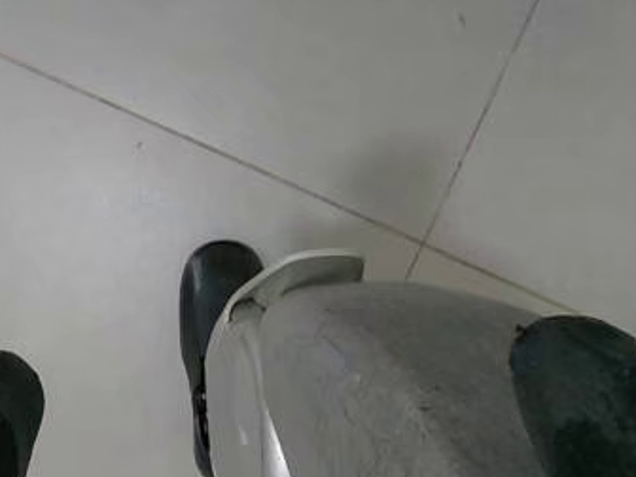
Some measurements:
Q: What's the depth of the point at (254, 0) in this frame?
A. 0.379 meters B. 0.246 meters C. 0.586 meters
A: C
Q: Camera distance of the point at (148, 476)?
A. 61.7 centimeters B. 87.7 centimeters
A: A
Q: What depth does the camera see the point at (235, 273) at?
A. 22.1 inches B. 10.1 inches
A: A
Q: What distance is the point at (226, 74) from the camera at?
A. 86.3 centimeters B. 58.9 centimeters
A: B
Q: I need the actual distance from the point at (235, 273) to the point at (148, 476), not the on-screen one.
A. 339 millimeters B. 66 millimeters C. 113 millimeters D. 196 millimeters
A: D
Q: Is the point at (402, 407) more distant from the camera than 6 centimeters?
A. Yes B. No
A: A
